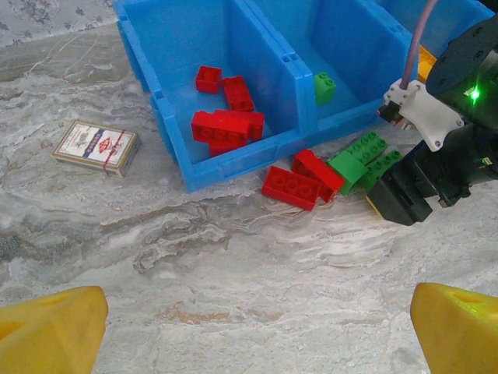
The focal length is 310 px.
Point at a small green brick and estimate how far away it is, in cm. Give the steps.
Location: (325, 87)
Endpoints: (324, 72), (326, 102)
Size in pixels = sqrt((326 - 324)^2 + (102 - 72)^2) = 30 px
Actual size ≈ 4.2 cm
Distance from the camera = focal length * actual size / size in pixels = 310 * 4.2 / 30 = 43.4 cm
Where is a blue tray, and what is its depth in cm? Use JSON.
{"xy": [277, 43], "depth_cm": 34.4}
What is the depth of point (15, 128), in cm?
40.2
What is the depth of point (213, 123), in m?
0.341
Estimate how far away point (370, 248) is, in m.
0.348
